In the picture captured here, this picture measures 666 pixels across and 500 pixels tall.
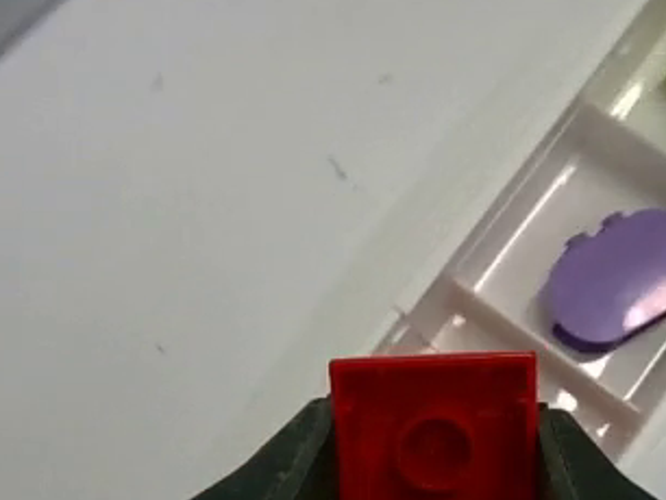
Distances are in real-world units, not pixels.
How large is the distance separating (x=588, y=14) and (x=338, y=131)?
122mm

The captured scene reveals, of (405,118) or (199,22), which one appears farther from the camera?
(199,22)

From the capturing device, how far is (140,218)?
1.267ft

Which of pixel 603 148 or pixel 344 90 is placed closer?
pixel 603 148

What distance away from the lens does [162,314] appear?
372mm

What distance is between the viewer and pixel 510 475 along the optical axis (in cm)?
13.0

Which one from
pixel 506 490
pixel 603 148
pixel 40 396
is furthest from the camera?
pixel 40 396

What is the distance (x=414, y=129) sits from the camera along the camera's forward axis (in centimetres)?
37.3

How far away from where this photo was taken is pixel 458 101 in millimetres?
373

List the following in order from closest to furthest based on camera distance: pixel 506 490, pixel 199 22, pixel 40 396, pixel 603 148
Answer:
pixel 506 490
pixel 603 148
pixel 40 396
pixel 199 22

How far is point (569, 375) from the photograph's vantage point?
30.8 cm

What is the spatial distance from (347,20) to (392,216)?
3.70 inches

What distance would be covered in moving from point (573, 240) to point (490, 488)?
200mm

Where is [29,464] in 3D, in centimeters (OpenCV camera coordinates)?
(-12.2, 8.8, 36.7)

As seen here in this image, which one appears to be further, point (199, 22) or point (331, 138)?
point (199, 22)

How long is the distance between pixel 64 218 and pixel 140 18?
9.7cm

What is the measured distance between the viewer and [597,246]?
0.308 metres

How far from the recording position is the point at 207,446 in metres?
0.354

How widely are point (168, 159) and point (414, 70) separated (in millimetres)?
114

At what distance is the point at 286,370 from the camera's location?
35.6 cm

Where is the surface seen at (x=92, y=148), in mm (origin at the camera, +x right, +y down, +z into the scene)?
(-103, -43, 399)

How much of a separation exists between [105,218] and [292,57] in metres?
0.107

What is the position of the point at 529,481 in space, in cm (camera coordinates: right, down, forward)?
(3.1, 3.6, 12.9)
